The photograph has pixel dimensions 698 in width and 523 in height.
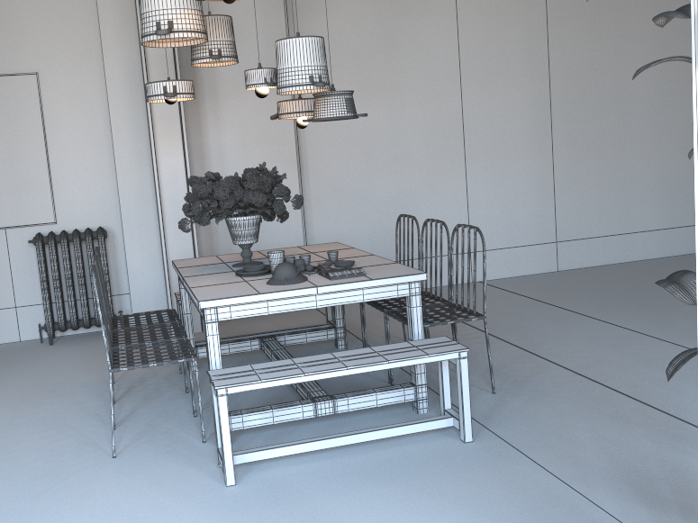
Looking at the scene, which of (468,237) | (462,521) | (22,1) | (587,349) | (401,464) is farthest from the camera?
(22,1)

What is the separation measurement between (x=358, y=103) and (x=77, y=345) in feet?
11.3

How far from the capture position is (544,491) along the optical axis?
340 centimetres

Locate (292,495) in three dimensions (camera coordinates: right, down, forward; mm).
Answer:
(-251, 1033, 3529)

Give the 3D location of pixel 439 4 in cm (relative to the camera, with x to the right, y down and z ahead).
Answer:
(89, -253, 787)

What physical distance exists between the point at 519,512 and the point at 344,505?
72 cm

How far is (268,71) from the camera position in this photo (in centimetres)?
485

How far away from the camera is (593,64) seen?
27.7ft

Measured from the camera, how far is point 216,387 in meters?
3.59

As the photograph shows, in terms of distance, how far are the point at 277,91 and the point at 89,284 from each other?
11.7 feet

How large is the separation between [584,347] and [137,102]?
427cm

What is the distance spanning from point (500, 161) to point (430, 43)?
4.59 feet

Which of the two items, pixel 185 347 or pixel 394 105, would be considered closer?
pixel 185 347

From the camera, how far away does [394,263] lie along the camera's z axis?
4.75 meters

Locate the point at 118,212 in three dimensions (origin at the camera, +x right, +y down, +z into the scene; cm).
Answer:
(-211, -44, 722)

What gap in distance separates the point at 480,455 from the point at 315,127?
4524 mm

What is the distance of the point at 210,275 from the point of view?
4813 millimetres

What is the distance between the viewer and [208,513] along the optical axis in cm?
341

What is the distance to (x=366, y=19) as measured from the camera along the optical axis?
302 inches

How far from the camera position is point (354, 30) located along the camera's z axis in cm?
766

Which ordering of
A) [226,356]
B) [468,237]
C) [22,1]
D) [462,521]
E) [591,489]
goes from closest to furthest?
[462,521]
[591,489]
[468,237]
[226,356]
[22,1]

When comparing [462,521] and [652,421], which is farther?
[652,421]

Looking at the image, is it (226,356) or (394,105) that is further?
(394,105)
